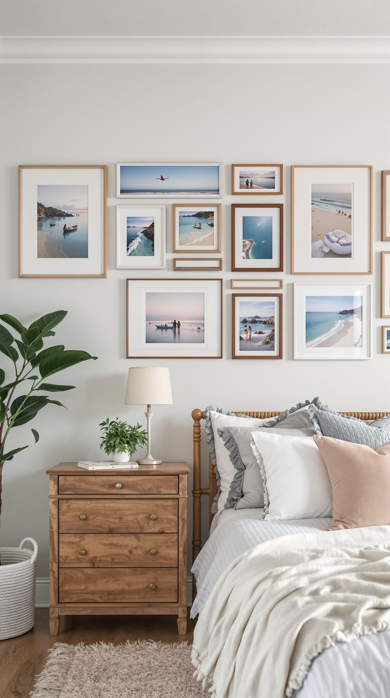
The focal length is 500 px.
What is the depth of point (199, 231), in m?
2.957
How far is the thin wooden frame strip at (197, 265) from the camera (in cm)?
294.9
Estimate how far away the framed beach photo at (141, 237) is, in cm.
294.7
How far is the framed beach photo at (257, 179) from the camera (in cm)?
296.7
